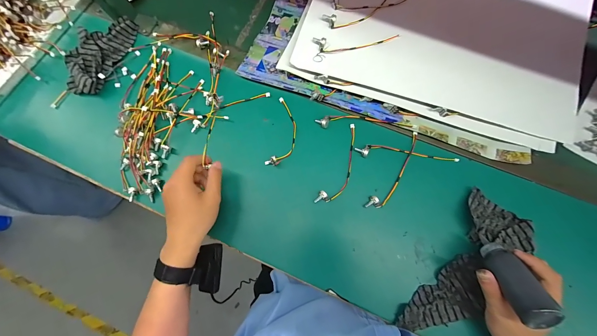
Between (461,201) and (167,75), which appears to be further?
(167,75)

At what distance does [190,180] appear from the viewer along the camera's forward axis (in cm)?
37.1

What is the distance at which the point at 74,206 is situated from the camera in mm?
1015

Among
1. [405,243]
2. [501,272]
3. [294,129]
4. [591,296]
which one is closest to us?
[501,272]

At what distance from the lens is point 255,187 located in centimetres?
46.9

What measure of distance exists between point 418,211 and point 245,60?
43.3 cm

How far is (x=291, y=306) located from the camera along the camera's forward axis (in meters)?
0.418

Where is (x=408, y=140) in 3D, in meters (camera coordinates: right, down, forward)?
(0.199, -0.050, 0.470)

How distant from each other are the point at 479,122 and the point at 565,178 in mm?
165

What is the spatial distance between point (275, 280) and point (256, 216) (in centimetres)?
17.2

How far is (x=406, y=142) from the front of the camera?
46.9cm

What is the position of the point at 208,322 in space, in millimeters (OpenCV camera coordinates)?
(-374, 644, 1077)

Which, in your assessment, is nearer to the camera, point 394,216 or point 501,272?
point 501,272

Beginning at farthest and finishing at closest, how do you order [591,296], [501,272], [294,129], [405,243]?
[591,296] → [294,129] → [405,243] → [501,272]

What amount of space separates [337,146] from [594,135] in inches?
18.18

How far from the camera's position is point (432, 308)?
0.401 meters

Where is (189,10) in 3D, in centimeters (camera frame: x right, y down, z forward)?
(-24.0, -34.7, 57.1)

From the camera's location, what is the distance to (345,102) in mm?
486

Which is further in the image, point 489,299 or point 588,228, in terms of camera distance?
point 588,228

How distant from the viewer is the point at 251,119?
1.600ft

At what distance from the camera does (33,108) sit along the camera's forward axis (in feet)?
1.731

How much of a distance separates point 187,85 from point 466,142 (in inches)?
21.07

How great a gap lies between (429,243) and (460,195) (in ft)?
0.335
